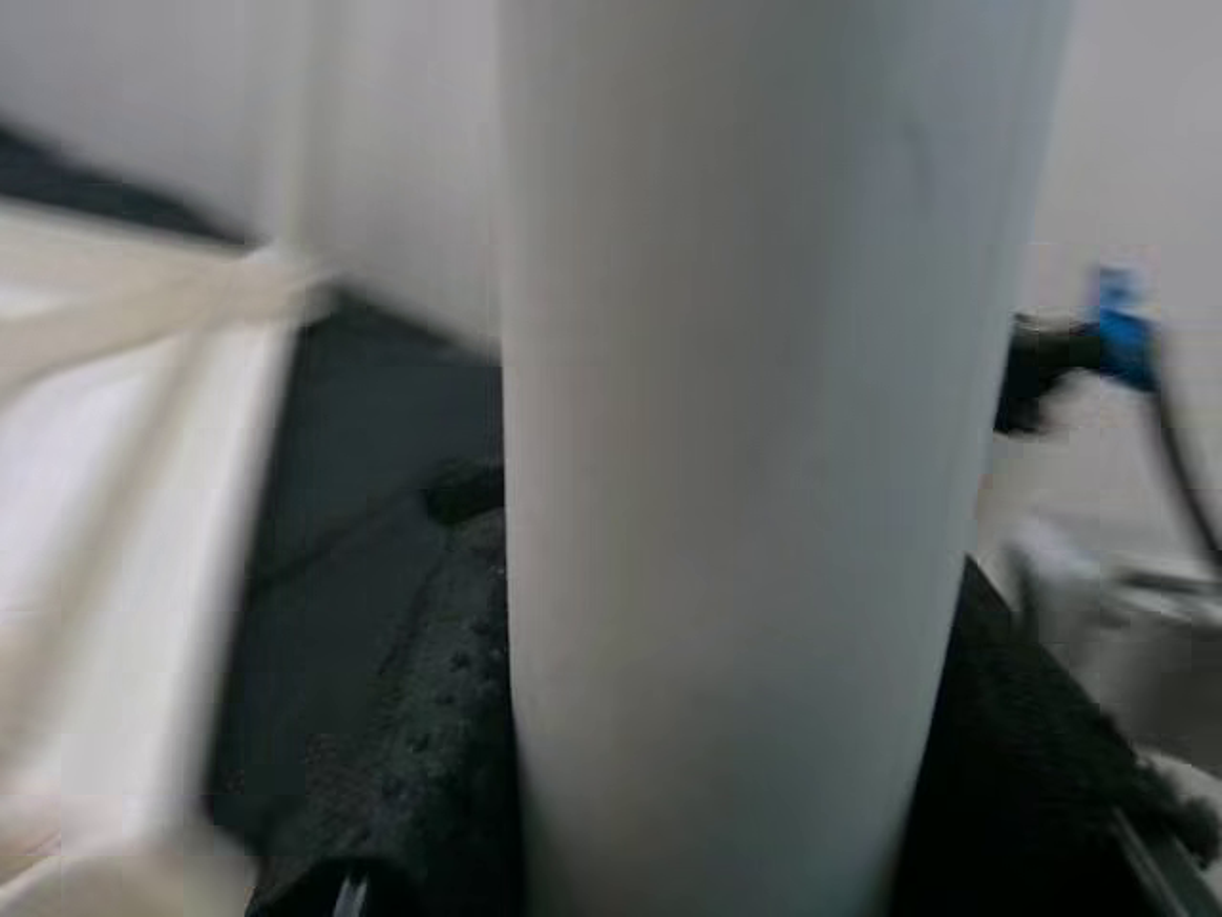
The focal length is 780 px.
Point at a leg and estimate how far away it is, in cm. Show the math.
Location: (743, 438)
Edges: (506, 458), (984, 458)
Apparent size = 984 - 506 = 478 px
Real size ≈ 4.0 cm
Distance = focal length · real size / apparent size = 780 · 4.0 / 478 = 6.5 cm
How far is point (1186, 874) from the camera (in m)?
0.055
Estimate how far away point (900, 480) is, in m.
0.061
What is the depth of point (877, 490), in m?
0.061
